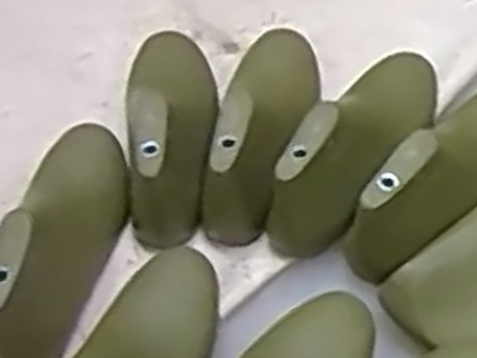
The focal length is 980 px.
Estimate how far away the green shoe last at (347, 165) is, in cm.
84.0
